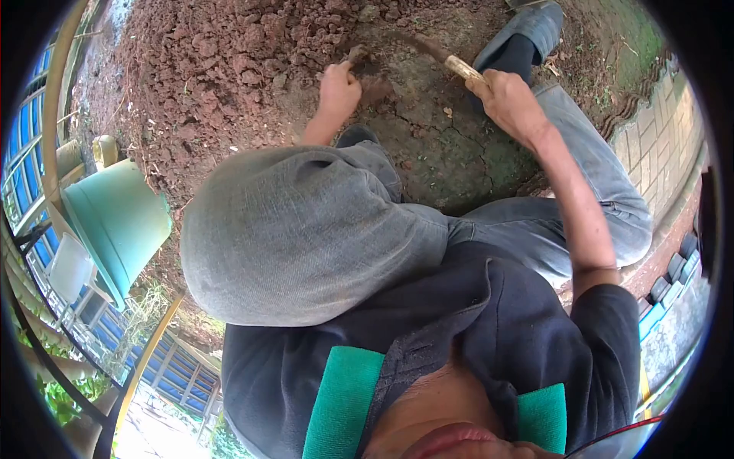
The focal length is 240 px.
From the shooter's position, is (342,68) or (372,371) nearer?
(372,371)

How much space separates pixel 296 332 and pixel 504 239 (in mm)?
313

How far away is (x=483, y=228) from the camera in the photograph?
33.5 centimetres

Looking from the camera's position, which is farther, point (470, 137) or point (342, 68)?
point (470, 137)

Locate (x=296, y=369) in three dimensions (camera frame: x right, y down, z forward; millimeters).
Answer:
(-47, 109, 149)

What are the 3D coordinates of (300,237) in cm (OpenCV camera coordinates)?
(-3.0, 0.7, 11.7)

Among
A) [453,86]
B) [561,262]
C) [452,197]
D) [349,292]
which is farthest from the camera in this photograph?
[452,197]

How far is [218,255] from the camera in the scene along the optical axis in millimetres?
92

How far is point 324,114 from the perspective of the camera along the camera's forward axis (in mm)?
338

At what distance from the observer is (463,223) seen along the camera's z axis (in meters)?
0.354

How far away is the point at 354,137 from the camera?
421 mm

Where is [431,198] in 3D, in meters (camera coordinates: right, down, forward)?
(0.161, -0.059, 0.500)

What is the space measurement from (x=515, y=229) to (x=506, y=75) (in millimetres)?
233

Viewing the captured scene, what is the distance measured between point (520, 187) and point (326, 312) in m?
0.520

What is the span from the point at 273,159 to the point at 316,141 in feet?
0.802

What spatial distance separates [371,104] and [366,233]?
368 mm

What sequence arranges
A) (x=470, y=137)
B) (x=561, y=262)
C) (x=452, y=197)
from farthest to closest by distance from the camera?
(x=452, y=197) > (x=470, y=137) > (x=561, y=262)

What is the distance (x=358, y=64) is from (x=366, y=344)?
18.47 inches

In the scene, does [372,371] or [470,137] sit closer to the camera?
[372,371]

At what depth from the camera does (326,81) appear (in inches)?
13.08

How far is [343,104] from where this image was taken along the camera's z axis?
333 millimetres

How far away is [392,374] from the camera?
123 mm

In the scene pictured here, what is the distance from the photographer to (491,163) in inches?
17.21
